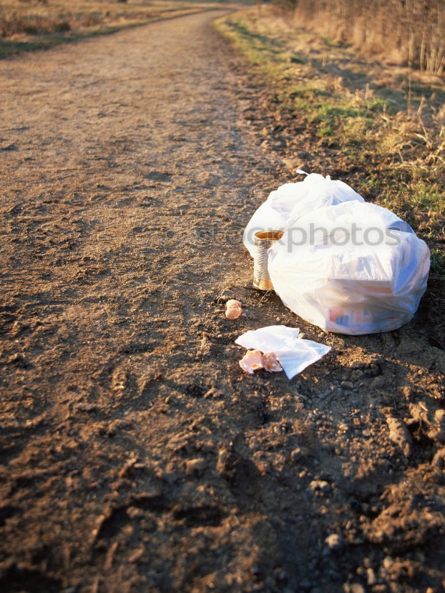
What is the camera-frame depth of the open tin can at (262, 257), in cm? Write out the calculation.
Edge pixels: (269, 230), (267, 290)
True span across the line of sight ≈ 31.4 cm
Span in the image = √((269 − 267)² + (290 − 230)²) = 60 px
Focal length ≈ 480 px
Depth = focal length × true span ÷ span in the image = 480 × 31.4 ÷ 60 = 251.2 cm
